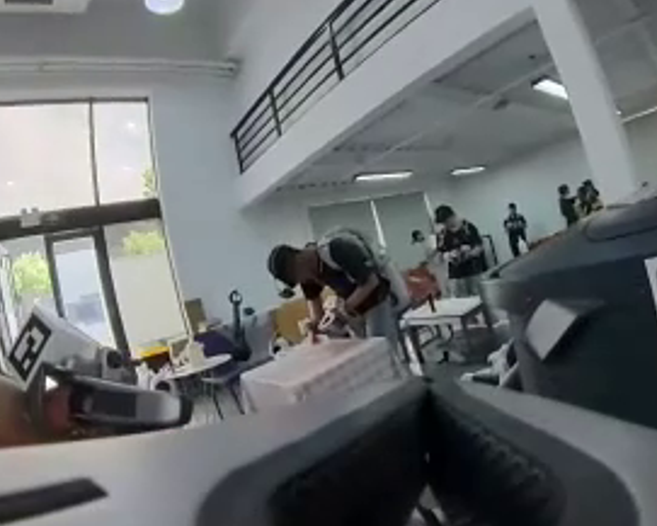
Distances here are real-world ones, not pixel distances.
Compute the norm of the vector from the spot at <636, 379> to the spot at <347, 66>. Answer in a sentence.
The actual distance between the spot at <636, 379> and the spot at <347, 66> is close to 383 cm.

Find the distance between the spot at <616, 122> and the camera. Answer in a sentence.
From the viewpoint of this photo, the spot at <616, 122> is 151 cm away.

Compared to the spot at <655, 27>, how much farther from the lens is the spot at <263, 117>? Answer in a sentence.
The offset in depth of the spot at <263, 117> relative to the spot at <655, 27> is 304 cm.

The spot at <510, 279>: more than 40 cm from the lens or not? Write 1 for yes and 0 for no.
1

